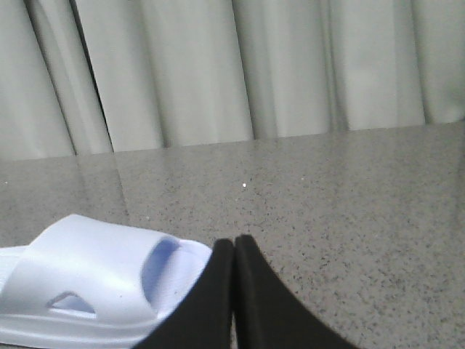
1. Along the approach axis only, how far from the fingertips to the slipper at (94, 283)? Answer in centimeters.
8.6 centimeters
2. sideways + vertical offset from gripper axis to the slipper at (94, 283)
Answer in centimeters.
left by 8.7 centimeters and down by 7.5 centimeters
